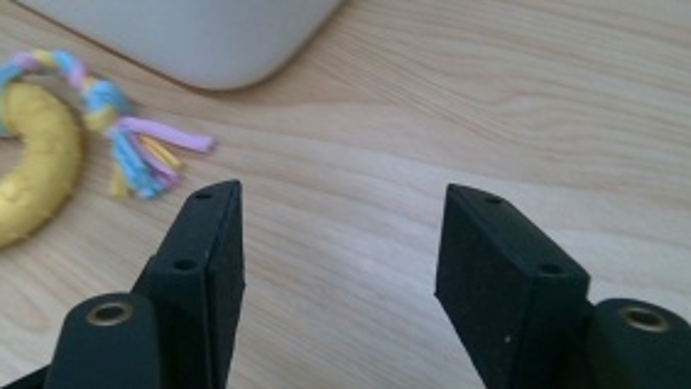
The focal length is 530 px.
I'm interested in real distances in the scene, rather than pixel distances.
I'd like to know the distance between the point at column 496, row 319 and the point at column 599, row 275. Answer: The direct distance between the point at column 496, row 319 and the point at column 599, row 275 works out to 105 mm.
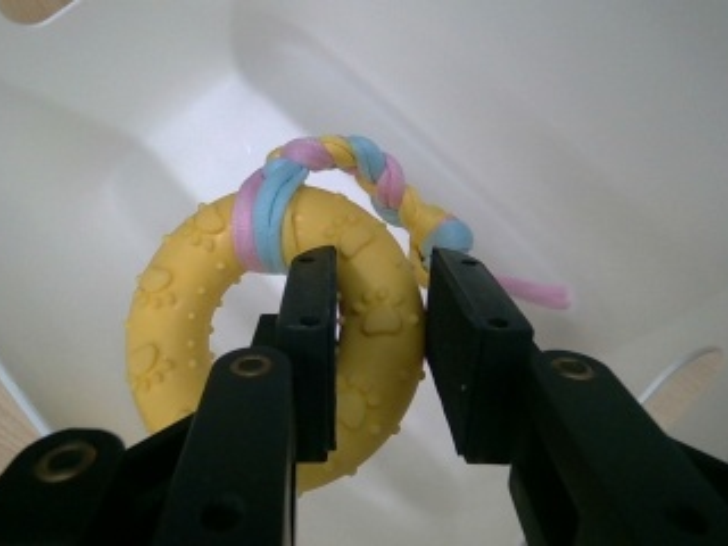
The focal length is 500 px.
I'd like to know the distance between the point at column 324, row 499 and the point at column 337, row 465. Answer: The direct distance between the point at column 324, row 499 and the point at column 337, row 465 works out to 149 mm.
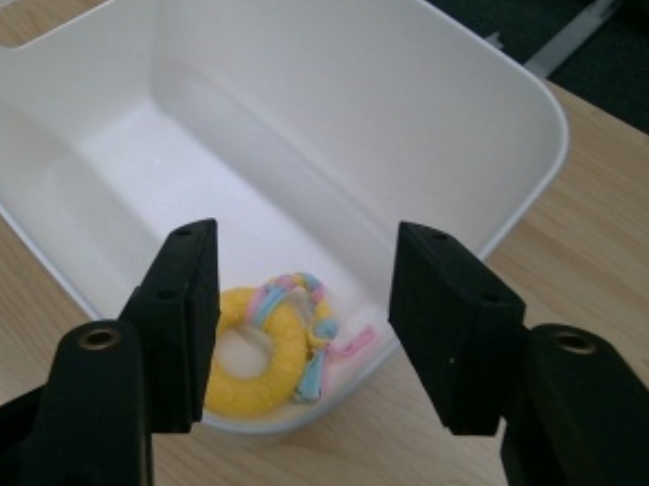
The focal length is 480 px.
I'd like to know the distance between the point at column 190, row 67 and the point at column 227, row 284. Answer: The direct distance between the point at column 190, row 67 and the point at column 227, row 284 works out to 171 mm.
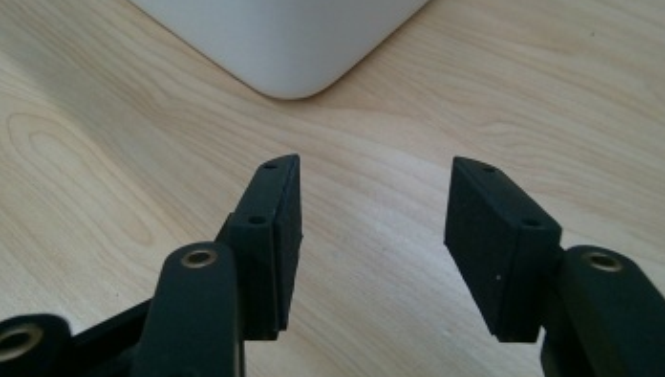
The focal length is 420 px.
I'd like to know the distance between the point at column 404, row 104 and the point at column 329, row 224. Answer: The direct distance between the point at column 404, row 104 and the point at column 329, row 224 works out to 82 mm.
